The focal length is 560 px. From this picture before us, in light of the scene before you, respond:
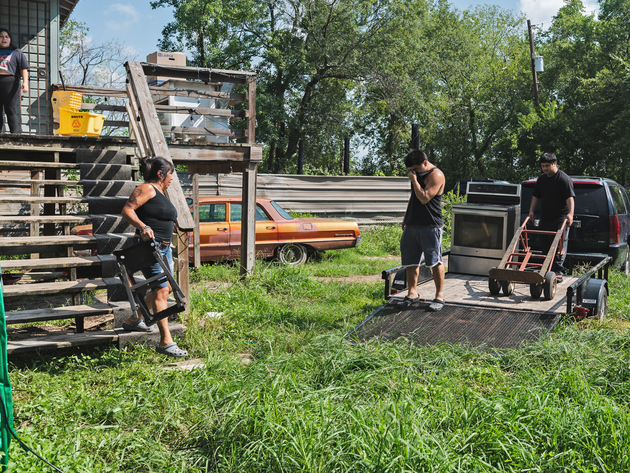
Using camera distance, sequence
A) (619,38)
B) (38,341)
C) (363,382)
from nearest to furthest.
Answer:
(363,382) < (38,341) < (619,38)

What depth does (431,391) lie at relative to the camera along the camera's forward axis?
394 cm

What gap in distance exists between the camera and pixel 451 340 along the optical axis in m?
5.11

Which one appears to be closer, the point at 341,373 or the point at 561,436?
the point at 561,436

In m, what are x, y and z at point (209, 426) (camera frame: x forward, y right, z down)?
(3.59, -0.68, 1.23)

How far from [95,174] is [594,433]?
6.06 metres

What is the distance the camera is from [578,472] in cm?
294

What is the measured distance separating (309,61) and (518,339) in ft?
68.3

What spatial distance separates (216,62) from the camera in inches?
981

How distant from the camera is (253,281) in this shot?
27.4ft

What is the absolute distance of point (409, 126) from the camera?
26431 mm

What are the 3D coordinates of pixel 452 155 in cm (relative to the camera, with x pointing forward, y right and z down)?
(3276, 808, -477)

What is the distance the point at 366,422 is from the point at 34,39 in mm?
11025

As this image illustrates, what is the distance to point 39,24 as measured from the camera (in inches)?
439

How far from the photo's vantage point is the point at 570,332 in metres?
5.21

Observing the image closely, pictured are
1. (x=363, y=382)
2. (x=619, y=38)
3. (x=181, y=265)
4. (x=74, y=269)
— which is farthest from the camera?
(x=619, y=38)

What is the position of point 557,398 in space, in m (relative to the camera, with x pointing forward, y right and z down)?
(3.68, 1.60, 1.07)

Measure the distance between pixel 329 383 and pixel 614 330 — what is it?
3166 mm

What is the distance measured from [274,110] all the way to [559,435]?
22.1 m

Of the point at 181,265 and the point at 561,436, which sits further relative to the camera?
the point at 181,265

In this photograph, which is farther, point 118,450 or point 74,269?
point 74,269

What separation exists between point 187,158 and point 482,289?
4.49 meters

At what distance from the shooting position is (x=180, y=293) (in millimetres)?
4911
